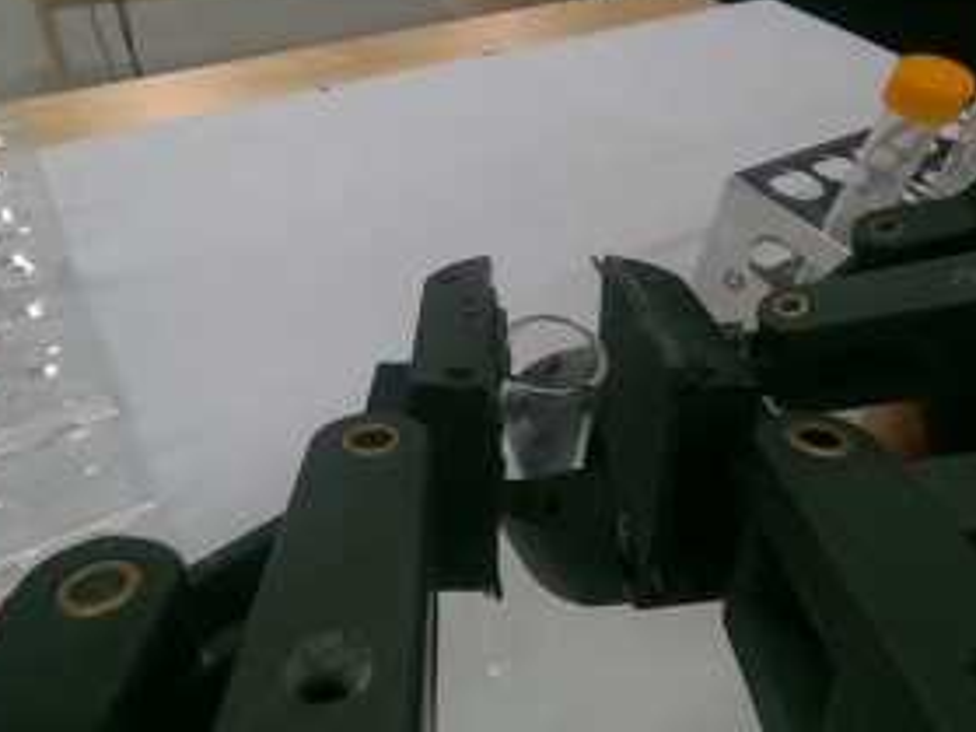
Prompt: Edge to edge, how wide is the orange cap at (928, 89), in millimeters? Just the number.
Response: 20

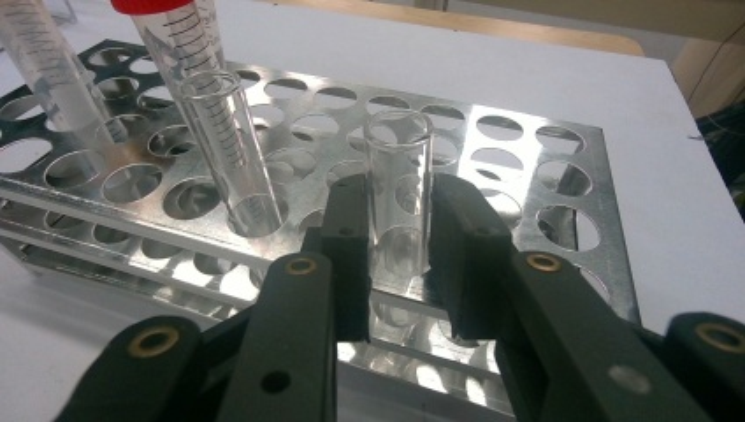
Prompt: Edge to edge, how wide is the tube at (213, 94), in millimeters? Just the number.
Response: 15

